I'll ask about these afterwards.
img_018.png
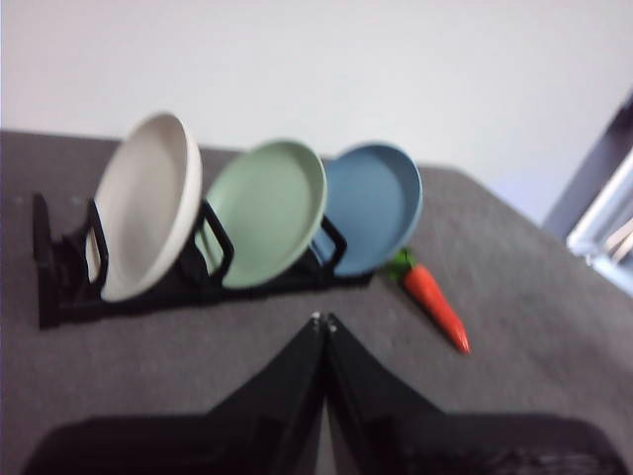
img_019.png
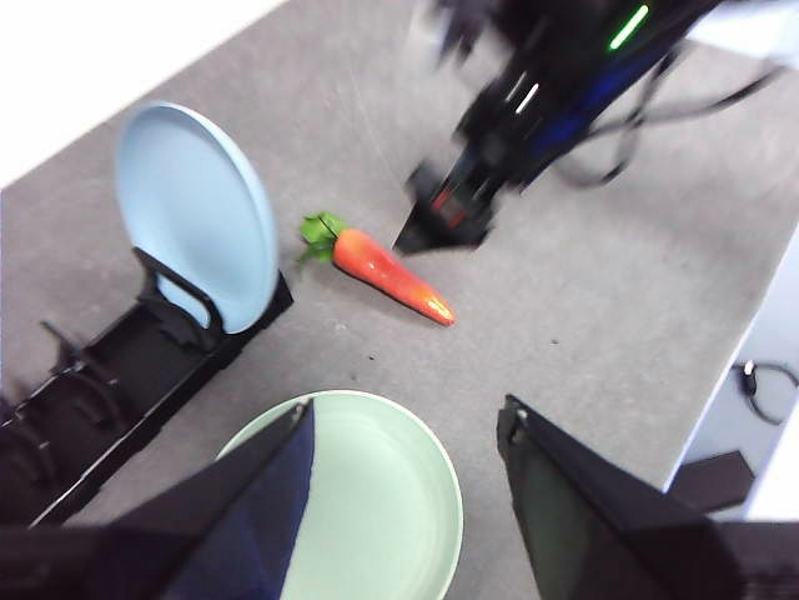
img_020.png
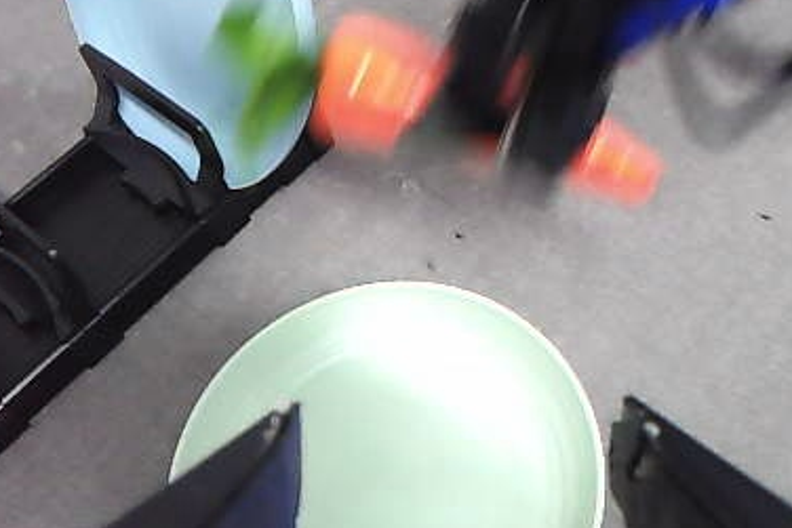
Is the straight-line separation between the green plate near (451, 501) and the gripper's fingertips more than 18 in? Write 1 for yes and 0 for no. 0
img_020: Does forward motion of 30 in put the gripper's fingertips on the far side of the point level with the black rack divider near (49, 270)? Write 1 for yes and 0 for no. 1
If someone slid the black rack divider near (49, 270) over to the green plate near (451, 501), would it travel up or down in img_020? Down.
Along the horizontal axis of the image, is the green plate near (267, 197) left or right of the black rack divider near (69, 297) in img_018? Right.
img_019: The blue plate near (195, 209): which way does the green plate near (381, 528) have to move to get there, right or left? Left.
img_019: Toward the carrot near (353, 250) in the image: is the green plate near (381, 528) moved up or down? Up.
